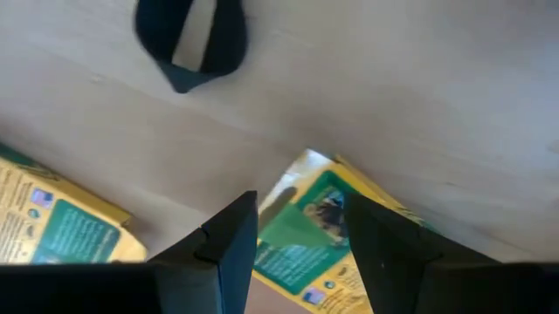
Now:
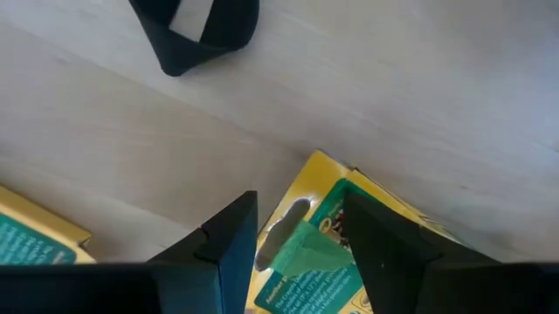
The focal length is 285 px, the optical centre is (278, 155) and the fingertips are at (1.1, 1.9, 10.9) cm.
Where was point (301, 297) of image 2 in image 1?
[284, 264]
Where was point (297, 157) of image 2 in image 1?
[289, 153]
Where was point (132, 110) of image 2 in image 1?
[152, 120]
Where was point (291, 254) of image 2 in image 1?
[277, 229]
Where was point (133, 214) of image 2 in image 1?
[159, 201]
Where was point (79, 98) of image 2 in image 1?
[111, 111]
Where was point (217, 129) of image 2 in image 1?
[222, 132]
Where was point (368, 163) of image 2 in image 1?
[354, 159]
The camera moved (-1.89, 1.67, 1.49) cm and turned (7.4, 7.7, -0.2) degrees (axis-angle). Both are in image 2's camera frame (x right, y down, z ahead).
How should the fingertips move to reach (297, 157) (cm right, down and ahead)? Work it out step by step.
In image 1: (289, 153)
Lens distortion: small
With the camera's turn undone = (289, 153) rotated by (-7.4, -7.7, 0.2) degrees = (250, 190)
Parallax in x = 250 - 297 = -47 px
Pixels from centre = 250 - 278 = -28 px
Depth = (focal length * move right - pixels from centre * move ahead) / parallax = (285 * (-1.89) - (-28) * 1.49) / (-47) = (-538.65 - (-41.72)) / (-47) = -496.93 / (-47) = 10.6 cm
Right of the camera = (x - centre x) * depth / focal length = (297 - 278) * 10.6 / 285 = 0.7 cm
Down from the camera = (y - centre y) * depth / focal length = (157 - 155) * 10.6 / 285 = 0.1 cm
From the fingertips = (right, down, depth) - fingertips = (0.7, 0.1, 10.6) - (1.1, 1.9, 10.9) = (-0.4, -1.8, -0.3) cm
Between the fingers? maybe
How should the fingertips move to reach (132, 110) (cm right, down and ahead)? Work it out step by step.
In image 1: (152, 120)
Lens distortion: small
With the camera's turn undone = (152, 120) rotated by (-7.4, -7.7, 0.2) degrees = (104, 155)
Parallax in y = 155 - 110 = 45 px
Pixels from centre = 155 - 155 = 0 px
Depth = (focal length * move down - pixels from centre * move ahead) / parallax = (285 * 1.67 - 0 * 1.49) / 45 = (475.95 - 0) / 45 = 475.95 / 45 = 10.6 cm
Right of the camera = (x - centre x) * depth / focal length = (132 - 278) * 10.6 / 285 = -5.4 cm
Down from the camera = (y - centre y) * depth / focal length = (110 - 155) * 10.6 / 285 = -1.7 cm
From the fingertips = (right, down, depth) - fingertips = (-5.4, -1.7, 10.6) - (1.1, 1.9, 10.9) = (-6.5, -3.6, -0.3) cm
Between the fingers? no
